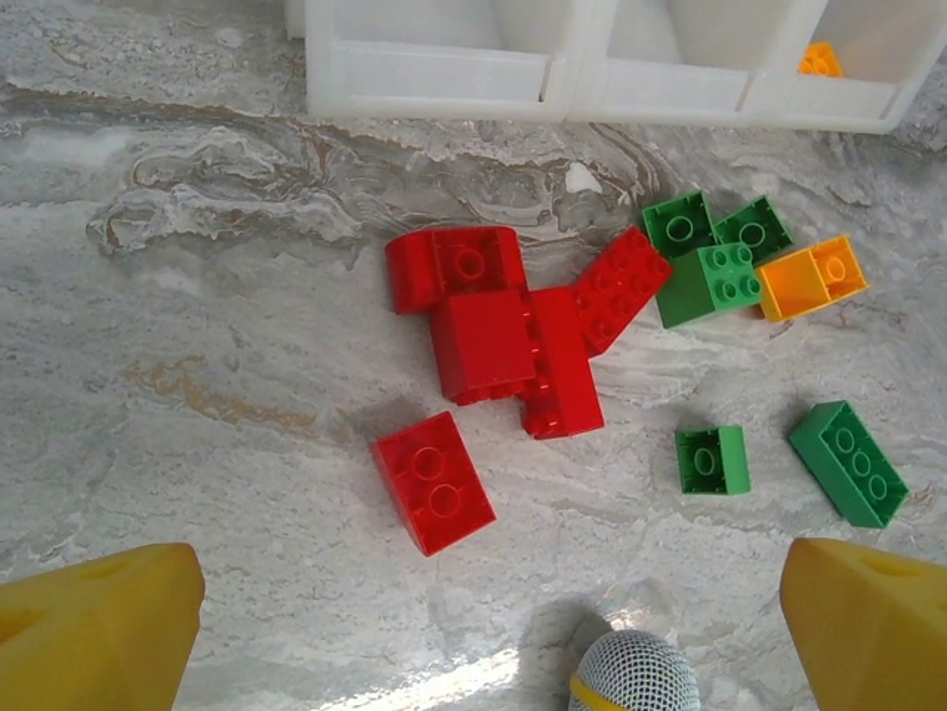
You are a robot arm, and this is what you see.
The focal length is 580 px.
As seen in the photo, from the gripper the orange lego seen at column 814, row 277 is off to the right.
Decreasing the gripper's distance from the red lego seen at column 429, row 474 requires a lateral move to the left.
If the robot picked up the red lego seen at column 429, row 474, it would carry it to the green brick seen at column 830, row 440 by moving it to the right in the frame.
